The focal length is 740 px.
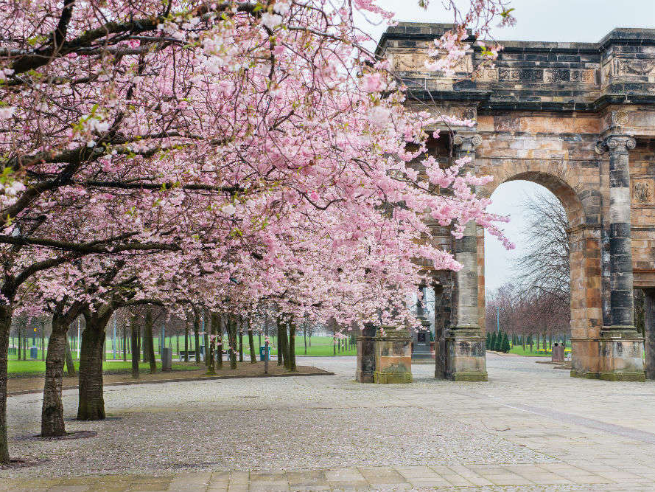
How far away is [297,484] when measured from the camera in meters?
8.27

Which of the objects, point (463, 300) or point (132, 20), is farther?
point (463, 300)

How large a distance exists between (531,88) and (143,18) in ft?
81.6

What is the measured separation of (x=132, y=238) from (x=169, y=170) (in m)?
2.84

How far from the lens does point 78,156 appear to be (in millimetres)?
6588

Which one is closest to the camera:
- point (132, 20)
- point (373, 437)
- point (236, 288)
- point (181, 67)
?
point (132, 20)

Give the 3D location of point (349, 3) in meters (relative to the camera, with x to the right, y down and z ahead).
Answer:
(0.17, -1.86, 5.66)

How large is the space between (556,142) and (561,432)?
61.2ft

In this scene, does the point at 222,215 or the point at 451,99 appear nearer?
the point at 222,215

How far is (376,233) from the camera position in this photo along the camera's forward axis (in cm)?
1458

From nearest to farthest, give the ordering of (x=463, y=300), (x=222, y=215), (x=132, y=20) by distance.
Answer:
(x=132, y=20)
(x=222, y=215)
(x=463, y=300)

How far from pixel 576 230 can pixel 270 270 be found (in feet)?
66.4

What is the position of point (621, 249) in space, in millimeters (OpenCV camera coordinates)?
(11118, 139, 27705)

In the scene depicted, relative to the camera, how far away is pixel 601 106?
28155mm

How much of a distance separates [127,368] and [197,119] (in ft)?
107

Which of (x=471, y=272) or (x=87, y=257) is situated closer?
(x=87, y=257)

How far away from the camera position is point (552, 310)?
45927 mm

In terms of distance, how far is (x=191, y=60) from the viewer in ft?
24.3

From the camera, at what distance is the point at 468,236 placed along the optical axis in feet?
89.7

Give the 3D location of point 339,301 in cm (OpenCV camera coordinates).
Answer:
(33, 153, 2050)

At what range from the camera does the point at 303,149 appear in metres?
8.80

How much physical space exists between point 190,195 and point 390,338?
704 inches

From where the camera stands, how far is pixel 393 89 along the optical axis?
7.70 m
